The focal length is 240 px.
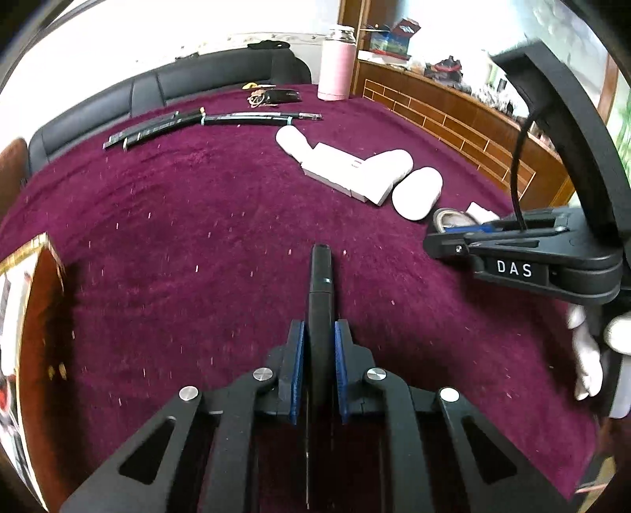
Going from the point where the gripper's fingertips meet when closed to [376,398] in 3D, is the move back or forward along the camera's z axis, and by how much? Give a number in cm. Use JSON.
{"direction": "back", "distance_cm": 6.3}

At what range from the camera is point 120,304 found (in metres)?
0.121

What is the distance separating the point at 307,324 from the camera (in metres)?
0.119

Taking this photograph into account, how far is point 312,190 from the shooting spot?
0.207 meters

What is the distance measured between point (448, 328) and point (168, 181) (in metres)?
0.280

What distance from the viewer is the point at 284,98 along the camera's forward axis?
0.368 metres

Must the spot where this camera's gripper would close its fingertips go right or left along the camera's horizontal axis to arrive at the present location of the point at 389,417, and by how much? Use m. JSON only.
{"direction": "right", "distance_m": 0.021}

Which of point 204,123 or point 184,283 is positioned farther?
point 204,123

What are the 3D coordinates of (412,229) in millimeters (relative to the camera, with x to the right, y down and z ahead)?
(81, -31, 190)

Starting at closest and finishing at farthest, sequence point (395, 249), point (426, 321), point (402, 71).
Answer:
point (426, 321) → point (395, 249) → point (402, 71)

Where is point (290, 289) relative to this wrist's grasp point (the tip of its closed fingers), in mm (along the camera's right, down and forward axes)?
(-15, -21, 13)

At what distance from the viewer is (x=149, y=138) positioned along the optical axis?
27.1cm

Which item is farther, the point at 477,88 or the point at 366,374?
the point at 477,88

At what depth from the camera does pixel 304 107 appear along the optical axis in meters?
0.367

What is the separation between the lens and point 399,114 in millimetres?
875

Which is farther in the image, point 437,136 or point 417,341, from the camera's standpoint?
point 437,136

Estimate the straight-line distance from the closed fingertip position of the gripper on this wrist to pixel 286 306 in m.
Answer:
0.022

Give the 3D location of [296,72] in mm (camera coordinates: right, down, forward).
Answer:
(-117, -1147, 1085)

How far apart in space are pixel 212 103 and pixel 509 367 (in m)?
0.582

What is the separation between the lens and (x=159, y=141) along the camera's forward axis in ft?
0.885

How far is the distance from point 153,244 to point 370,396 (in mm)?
176

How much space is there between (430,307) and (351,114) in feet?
1.210

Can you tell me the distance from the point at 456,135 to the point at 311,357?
0.948 metres

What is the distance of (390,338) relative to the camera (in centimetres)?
13.0

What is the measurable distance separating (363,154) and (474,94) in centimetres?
79.2

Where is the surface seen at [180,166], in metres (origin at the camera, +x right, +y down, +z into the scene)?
(-0.151, -0.112, 0.223)

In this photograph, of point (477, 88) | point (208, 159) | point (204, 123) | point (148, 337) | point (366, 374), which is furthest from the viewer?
point (477, 88)
